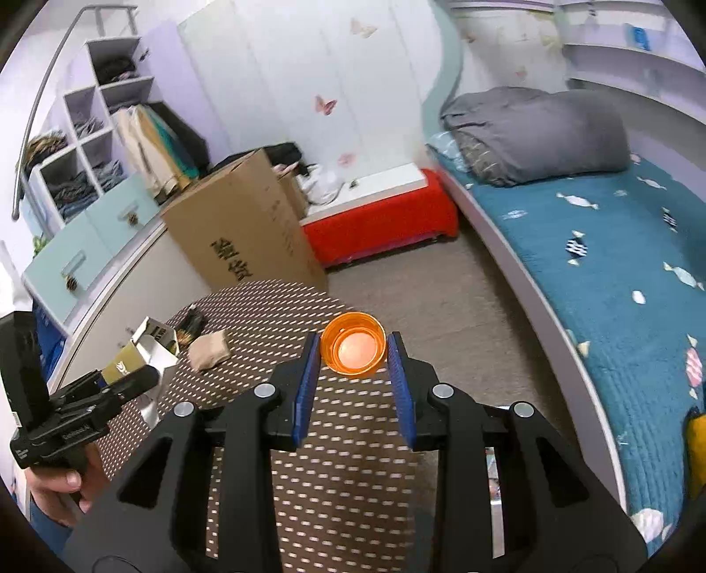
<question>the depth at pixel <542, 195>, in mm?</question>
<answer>799 mm</answer>
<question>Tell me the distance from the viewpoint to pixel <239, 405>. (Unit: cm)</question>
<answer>6.8 cm</answer>
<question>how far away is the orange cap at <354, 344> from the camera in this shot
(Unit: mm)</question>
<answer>121 mm</answer>
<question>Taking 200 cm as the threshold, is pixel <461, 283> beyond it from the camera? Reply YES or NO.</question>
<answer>NO</answer>
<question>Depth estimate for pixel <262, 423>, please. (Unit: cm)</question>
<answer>6.4 cm</answer>
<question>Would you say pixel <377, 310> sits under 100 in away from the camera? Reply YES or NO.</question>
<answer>YES</answer>
